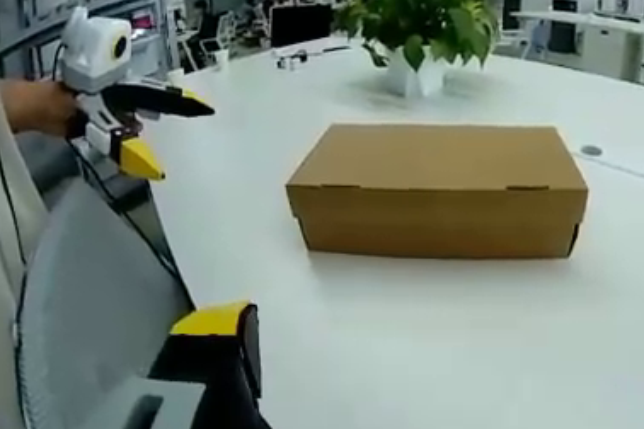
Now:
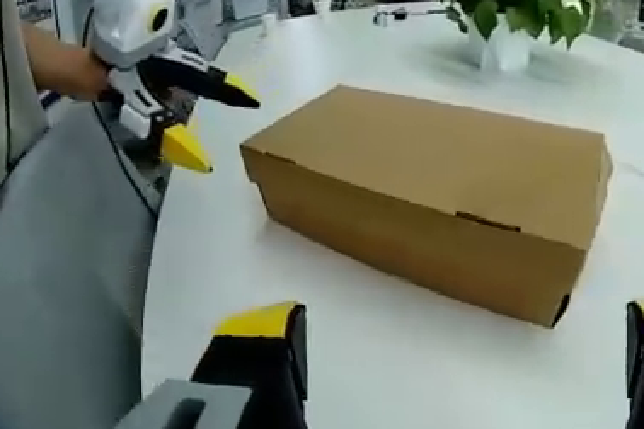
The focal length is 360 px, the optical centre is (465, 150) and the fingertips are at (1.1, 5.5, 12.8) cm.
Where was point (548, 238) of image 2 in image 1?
[566, 189]
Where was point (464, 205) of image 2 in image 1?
[502, 182]
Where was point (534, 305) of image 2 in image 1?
[552, 242]
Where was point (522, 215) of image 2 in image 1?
[543, 181]
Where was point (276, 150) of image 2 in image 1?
[329, 182]
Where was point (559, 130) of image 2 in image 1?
[524, 129]
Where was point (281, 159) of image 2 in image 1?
[341, 187]
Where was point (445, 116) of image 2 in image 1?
[435, 133]
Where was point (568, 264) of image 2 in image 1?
[578, 203]
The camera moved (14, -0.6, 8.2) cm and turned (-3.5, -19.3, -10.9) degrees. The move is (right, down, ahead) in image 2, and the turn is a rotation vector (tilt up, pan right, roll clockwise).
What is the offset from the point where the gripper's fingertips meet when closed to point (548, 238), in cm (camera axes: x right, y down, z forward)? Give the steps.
Same point in image 1: (566, 189)
Lens distortion: small
With the camera's turn undone = (566, 189) rotated by (3.5, 19.3, 10.9) degrees = (705, 206)
Shift in x = 705 - 548 = 157 px
Pixels from centre = 705 - 465 = 240 px
Depth = (focal length × move right - pixels from centre × move ahead) / shift = (360 × 14 - 240 × 8.2) / 157 = (5040 - 1968) / 157 = 3072 / 157 = 19.6 cm
Right of the camera ≈ 4.7 cm
Down from the camera ≈ 5.0 cm
From the fingertips = (right, down, depth) - fingertips = (4.7, 5.0, 19.6) - (1.1, 5.5, 12.8) = (3.6, -0.5, 6.8) cm
Is that point where the fingertips would close? no
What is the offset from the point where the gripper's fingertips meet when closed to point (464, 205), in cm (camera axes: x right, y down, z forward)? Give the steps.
Same point in image 1: (502, 182)
Lens distortion: small
With the camera's turn undone = (502, 182) rotated by (3.5, 19.3, 10.9) degrees = (627, 181)
Shift in x = 627 - 464 = 163 px
Pixels from centre = 627 - 465 = 162 px
Depth = (focal length × move right - pixels from centre × move ahead) / shift = (360 × 14 - 162 × 8.2) / 163 = (5040 - 1328.4) / 163 = 3711.6 / 163 = 22.8 cm
Right of the camera = (x - centre x) × depth / focal length = (464 - 465) × 22.8 / 360 = -0.1 cm
Down from the camera = (y - centre y) × depth / focal length = (205 - 150) × 22.8 / 360 = 3.5 cm
From the fingertips = (right, down, depth) - fingertips = (-0.1, 3.5, 22.8) - (1.1, 5.5, 12.8) = (-1.2, -2.0, 10.0) cm
Is that point where the fingertips would close? no
